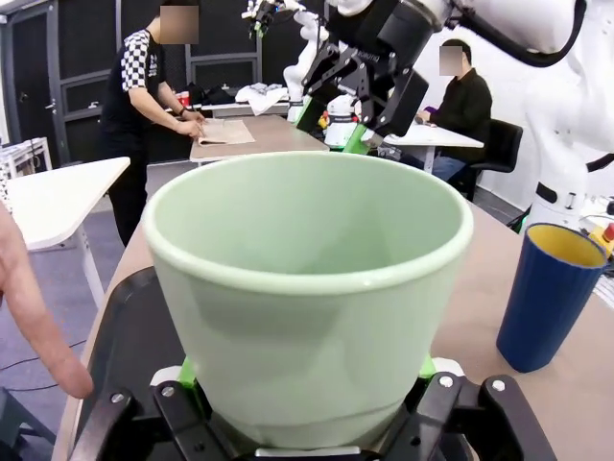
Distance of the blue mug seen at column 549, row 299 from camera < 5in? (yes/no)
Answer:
No
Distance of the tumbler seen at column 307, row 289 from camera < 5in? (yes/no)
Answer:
Yes
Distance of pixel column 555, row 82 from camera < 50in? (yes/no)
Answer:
Yes
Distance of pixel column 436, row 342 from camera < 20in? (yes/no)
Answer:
Yes
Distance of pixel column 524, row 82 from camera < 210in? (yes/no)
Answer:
Yes
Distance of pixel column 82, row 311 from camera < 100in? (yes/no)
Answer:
Yes
